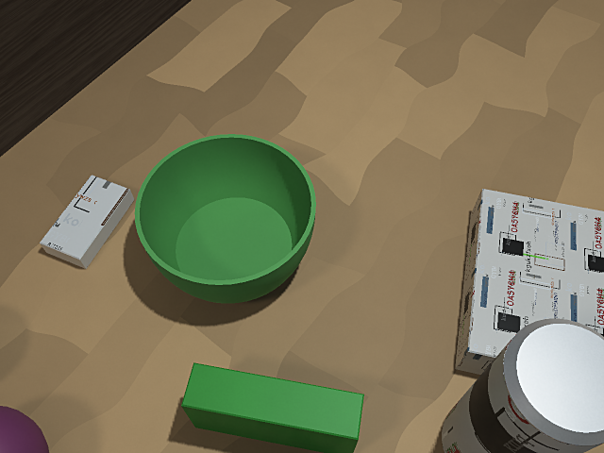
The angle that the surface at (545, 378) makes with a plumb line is 90°.
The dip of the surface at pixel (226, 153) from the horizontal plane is 84°.
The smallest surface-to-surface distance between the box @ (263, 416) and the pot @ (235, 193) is 45 millimeters.
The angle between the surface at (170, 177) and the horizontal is 84°.
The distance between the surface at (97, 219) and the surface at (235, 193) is 100 millimeters.
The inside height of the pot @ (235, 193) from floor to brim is 54 millimeters.
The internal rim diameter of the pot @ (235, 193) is 109 millimeters.
